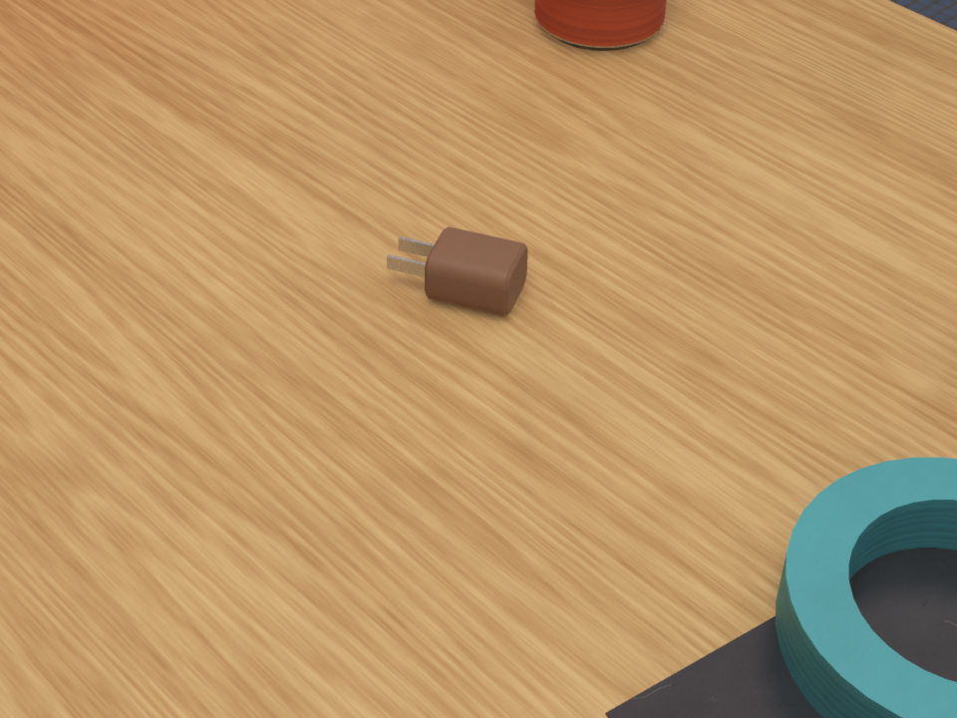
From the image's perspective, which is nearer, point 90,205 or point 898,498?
point 898,498

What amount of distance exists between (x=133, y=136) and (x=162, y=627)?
286 mm

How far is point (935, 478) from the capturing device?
52.2 centimetres

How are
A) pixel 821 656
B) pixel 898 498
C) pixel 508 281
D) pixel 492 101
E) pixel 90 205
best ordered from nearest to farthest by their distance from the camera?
pixel 821 656 → pixel 898 498 → pixel 508 281 → pixel 90 205 → pixel 492 101

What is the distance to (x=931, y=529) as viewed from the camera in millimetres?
524

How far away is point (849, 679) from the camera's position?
0.460m

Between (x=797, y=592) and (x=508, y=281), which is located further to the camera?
(x=508, y=281)

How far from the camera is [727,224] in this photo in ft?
2.187

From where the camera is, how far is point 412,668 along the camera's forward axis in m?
0.491

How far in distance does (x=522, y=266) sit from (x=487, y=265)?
2.0 cm

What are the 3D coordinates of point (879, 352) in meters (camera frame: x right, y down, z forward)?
(0.157, -0.003, 0.607)

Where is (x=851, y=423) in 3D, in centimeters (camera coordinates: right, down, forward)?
(13.9, 2.4, 57.7)

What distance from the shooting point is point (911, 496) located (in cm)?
51.6

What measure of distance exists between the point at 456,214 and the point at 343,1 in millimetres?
192

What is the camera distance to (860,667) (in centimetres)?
46.3

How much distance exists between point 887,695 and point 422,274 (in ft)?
0.842

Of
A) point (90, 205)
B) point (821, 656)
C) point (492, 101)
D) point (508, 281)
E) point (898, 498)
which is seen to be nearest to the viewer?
point (821, 656)

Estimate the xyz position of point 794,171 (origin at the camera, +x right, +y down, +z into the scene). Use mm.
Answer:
(141, -84, 697)

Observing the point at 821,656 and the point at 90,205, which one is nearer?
the point at 821,656

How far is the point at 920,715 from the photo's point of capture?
45.1cm

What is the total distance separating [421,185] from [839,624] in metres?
0.295

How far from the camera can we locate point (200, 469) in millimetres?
554

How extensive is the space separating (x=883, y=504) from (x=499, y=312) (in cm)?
17.4
